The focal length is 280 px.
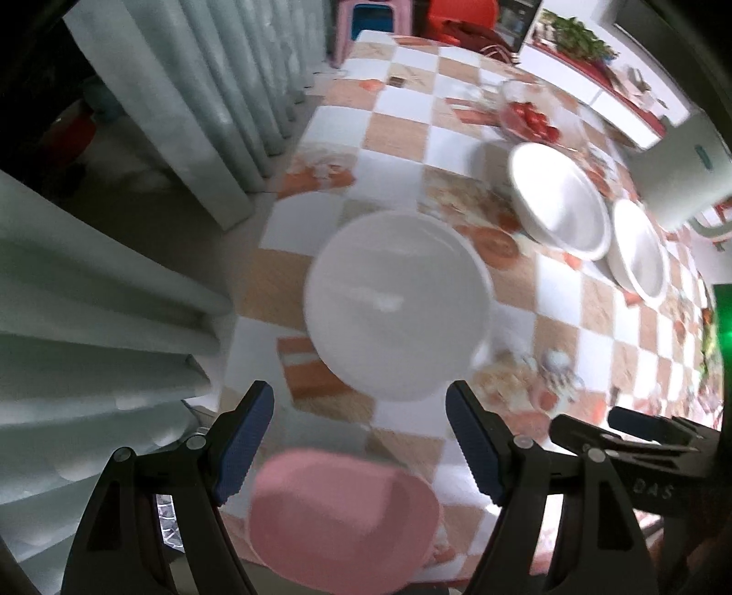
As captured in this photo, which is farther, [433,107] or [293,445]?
[433,107]

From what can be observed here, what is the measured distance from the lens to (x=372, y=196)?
0.780 feet

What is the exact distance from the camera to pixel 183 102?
33.0 cm

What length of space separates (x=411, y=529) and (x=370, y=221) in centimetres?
24.6

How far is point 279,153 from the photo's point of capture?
82.5 cm

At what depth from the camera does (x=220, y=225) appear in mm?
753

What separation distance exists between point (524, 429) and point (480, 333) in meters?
0.118

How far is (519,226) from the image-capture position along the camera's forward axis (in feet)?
0.780

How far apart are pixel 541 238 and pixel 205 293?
26.85 inches

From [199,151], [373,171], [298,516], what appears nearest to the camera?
[298,516]

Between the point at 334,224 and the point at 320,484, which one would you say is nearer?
the point at 320,484

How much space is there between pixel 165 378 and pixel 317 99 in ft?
3.653

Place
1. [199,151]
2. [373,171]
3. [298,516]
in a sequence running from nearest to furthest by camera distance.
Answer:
[298,516], [373,171], [199,151]

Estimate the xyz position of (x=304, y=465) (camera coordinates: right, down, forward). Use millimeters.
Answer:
(-43, 120, 189)

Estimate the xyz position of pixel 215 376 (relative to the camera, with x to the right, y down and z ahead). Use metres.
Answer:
(-0.422, 0.194, 0.724)

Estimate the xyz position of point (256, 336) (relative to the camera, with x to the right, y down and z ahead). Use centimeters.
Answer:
(-8.5, 2.2, 21.9)

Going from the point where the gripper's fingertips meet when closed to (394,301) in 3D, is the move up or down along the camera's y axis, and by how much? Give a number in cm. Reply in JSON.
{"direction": "up", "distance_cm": 4.1}

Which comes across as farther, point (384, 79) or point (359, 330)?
point (384, 79)

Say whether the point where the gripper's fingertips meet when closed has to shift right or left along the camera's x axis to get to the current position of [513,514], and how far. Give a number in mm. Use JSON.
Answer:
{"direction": "right", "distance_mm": 34}

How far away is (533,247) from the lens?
23.5 centimetres

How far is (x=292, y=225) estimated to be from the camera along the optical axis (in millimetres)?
232

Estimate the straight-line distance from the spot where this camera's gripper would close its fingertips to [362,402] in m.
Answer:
0.092

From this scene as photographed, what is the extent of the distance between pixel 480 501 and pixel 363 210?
11.38 inches

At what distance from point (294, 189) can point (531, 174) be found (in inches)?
9.46

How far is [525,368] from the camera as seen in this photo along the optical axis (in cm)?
21.9

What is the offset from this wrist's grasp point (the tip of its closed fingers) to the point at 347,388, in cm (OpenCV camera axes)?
(-1.0, 2.7, 8.4)

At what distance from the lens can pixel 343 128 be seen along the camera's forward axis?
249mm
